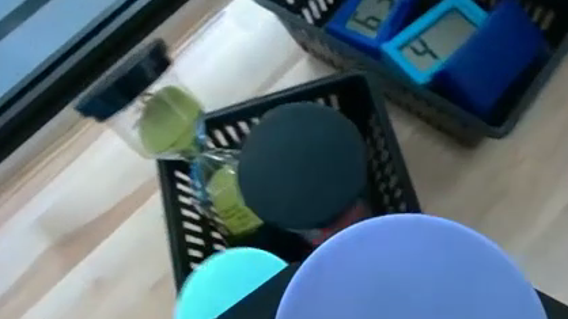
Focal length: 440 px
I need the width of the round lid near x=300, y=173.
Roughly 1.7 inches
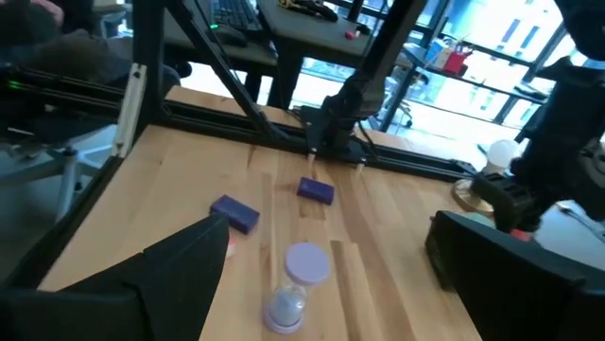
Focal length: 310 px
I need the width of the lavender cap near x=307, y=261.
Roughly 1.7 inches
